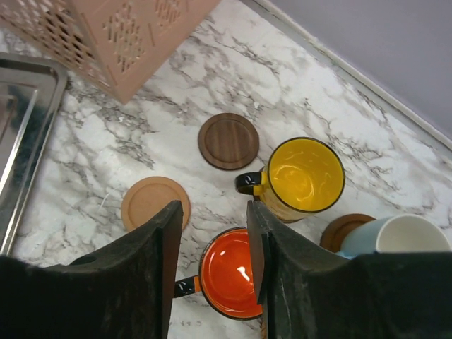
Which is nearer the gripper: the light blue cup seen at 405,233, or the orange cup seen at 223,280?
the orange cup
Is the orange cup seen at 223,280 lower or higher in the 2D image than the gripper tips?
lower
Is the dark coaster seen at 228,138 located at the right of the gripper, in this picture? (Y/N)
Y
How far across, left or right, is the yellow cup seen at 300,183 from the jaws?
right by 11 cm
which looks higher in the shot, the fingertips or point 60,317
the fingertips
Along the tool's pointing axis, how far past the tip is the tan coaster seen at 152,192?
about 14 cm
